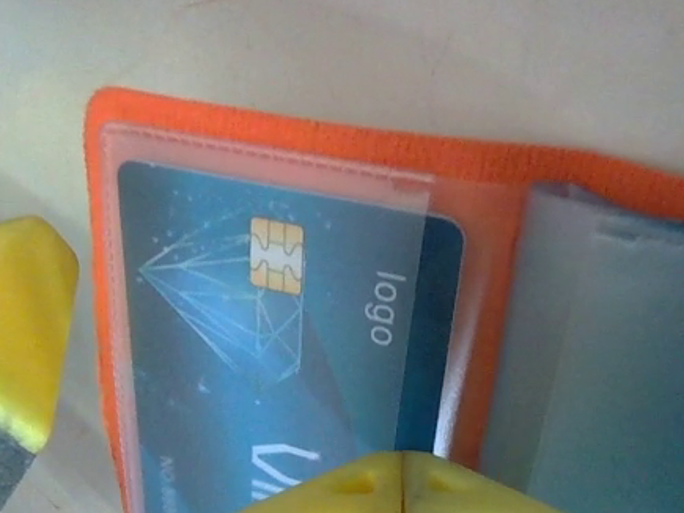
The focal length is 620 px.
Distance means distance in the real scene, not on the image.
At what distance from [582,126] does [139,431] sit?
0.121 m

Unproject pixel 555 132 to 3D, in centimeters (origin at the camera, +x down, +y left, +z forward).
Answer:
(-1.7, -2.9, 8.1)

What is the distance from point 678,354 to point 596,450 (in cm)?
2.0

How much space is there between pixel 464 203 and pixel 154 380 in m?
0.084

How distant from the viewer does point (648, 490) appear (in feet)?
0.272

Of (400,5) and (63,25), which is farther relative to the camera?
(63,25)

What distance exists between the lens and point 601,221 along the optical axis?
3.10 inches

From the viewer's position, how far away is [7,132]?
18.7 centimetres

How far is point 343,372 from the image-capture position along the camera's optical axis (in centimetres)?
10.7

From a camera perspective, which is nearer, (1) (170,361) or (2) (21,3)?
(1) (170,361)

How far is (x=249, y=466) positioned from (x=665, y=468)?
0.263 feet

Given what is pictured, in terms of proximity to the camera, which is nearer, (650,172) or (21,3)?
(650,172)

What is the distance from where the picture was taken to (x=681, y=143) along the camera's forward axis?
0.071m

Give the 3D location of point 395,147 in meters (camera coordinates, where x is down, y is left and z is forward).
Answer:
(-0.017, -0.008, 0.096)

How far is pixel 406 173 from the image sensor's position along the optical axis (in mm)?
94

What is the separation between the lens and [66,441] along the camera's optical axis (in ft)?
0.731

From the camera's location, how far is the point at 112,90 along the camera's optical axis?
5.70 inches

